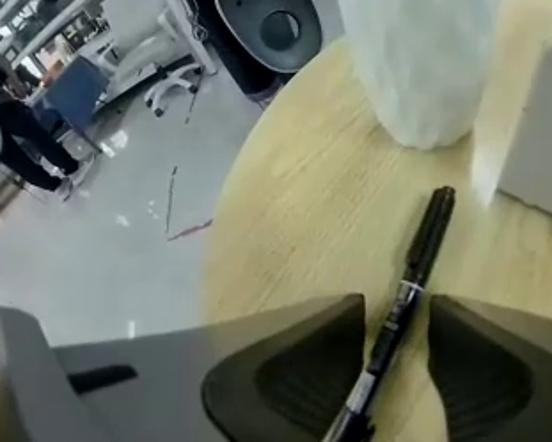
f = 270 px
Operator: Give the depth of the slim black pen at (x=396, y=306) relative to the camera. Report lengths in millimeters.
Robot: 102 mm.
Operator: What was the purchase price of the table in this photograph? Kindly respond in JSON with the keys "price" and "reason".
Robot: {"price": null, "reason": "The price cannot be determined from the photograph."}
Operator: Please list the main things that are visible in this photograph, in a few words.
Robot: Pen, gripper jaws, round table, whitish object, chair base, bin-like object, person's legs, floor
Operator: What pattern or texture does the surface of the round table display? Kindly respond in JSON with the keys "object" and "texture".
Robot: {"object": "round table", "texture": "light wood grain"}
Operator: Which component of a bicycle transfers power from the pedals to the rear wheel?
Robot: The chain, on most bicycles
